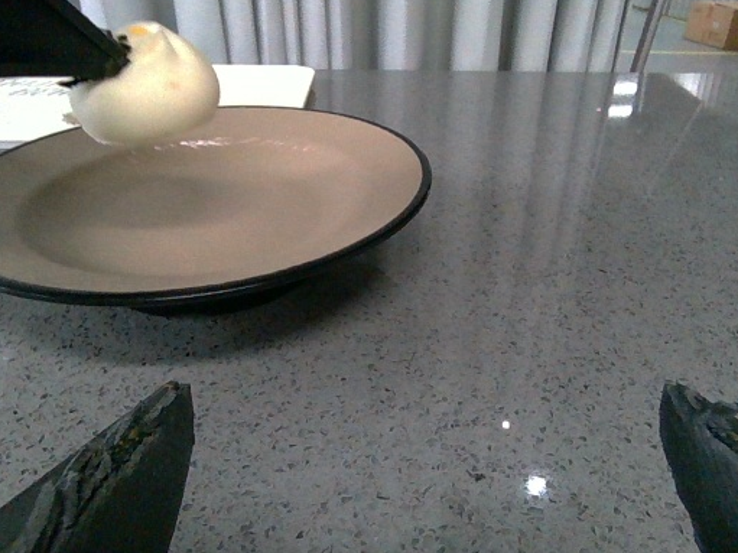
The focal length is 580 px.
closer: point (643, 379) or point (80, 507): Point (80, 507)
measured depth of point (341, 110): 54.1 centimetres
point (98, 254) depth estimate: 28.0 centimetres
